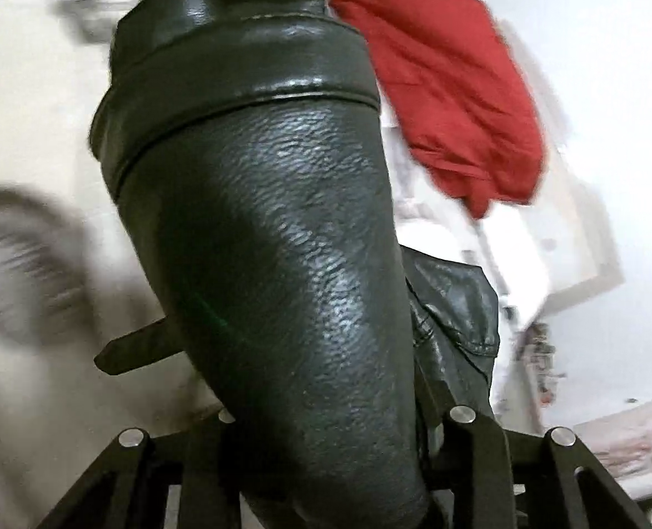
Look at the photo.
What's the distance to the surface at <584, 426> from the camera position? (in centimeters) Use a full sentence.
The distance between the lens and the surface at <584, 426> is 131.5 centimeters.
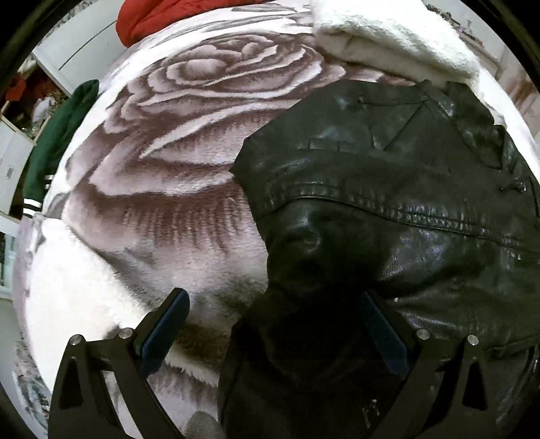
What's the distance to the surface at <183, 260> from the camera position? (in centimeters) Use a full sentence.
The distance between the lens and the surface at <183, 260> is 17.0 centimeters.
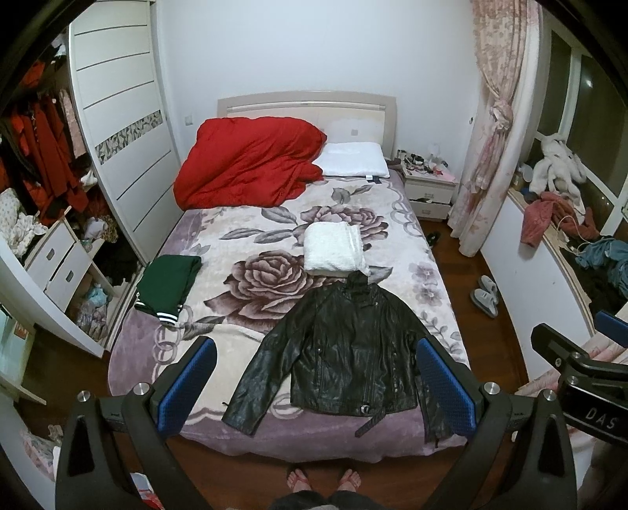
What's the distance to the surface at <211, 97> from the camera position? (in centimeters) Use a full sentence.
The distance between the lens and the surface at <211, 97> is 159.0 centimeters.
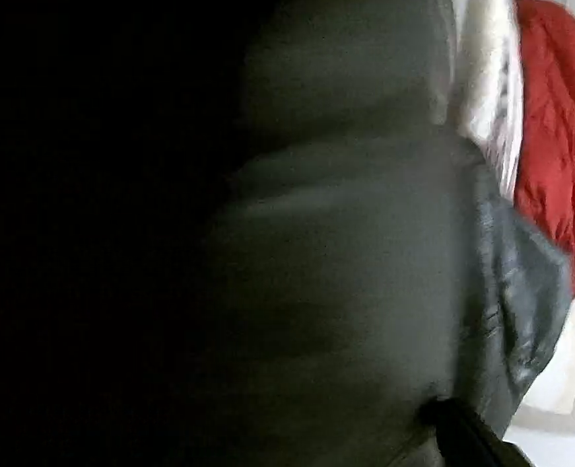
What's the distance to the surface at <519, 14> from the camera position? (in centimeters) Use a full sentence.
The distance between the lens and the surface at <519, 14> is 106.1 centimeters.
